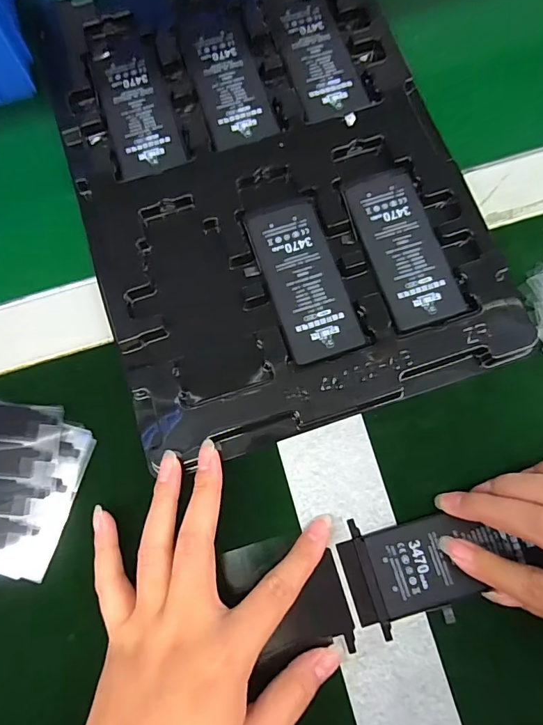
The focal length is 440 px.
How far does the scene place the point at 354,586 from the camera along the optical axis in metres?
0.232

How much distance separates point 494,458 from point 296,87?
0.264 meters

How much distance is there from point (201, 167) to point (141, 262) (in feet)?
0.238

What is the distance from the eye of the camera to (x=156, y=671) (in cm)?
19.0

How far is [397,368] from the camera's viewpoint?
24.9cm

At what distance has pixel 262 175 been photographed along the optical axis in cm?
27.9

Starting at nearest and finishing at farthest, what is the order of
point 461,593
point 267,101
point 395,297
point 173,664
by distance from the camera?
point 173,664, point 461,593, point 395,297, point 267,101

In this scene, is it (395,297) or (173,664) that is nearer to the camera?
(173,664)

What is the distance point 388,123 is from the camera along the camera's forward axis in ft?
0.944

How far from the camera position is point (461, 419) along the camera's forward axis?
25.4cm

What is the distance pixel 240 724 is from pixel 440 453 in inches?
6.46

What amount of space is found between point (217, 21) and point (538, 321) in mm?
286

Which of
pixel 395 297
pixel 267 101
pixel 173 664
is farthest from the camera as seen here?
pixel 267 101

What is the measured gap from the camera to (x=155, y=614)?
20.2 centimetres

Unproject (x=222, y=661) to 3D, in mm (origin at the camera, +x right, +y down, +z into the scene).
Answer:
(-22, 131, 189)

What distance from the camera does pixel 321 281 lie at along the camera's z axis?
0.265 meters

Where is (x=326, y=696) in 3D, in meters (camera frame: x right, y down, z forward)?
(0.030, 0.183, 0.236)

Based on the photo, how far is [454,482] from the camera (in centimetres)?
24.6

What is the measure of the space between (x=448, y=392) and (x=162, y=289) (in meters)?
0.178

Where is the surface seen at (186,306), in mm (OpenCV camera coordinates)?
(-50, -33, 264)

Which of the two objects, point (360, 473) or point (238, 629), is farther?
point (360, 473)

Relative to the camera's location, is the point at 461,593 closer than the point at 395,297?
Yes

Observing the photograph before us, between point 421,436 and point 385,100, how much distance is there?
0.213 metres
